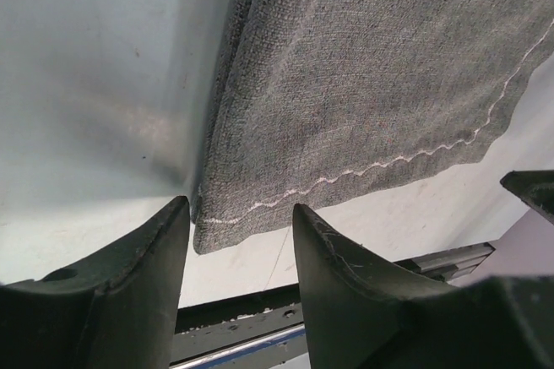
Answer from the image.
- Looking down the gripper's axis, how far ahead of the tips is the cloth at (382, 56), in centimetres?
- 5.9 centimetres.
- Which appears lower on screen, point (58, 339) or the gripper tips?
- Point (58, 339).
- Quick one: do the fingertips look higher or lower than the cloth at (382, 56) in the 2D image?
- Lower.
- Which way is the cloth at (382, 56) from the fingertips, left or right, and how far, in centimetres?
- Right by 6.3 centimetres.
